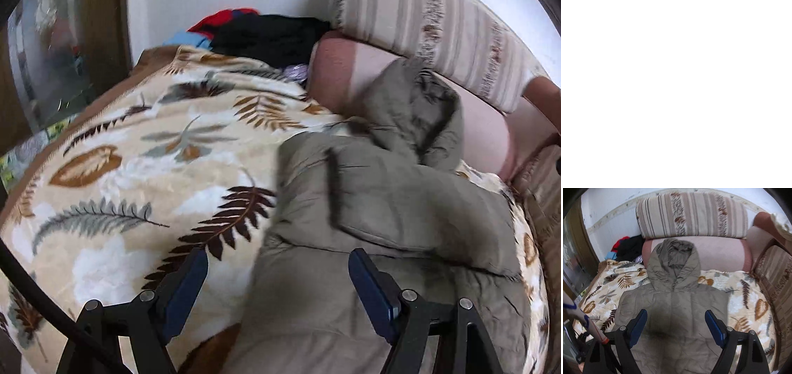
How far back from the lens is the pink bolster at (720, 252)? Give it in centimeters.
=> 47 cm
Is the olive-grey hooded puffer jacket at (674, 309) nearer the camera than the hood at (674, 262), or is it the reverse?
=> the olive-grey hooded puffer jacket
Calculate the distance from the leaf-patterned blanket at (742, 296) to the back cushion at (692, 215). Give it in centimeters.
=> 54 cm
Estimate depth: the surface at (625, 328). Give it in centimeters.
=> 7 cm
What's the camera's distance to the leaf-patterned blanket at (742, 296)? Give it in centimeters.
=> 36 cm
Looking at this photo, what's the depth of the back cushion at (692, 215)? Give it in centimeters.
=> 39 cm
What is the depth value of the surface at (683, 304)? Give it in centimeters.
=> 30 cm
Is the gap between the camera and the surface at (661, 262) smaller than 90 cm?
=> yes
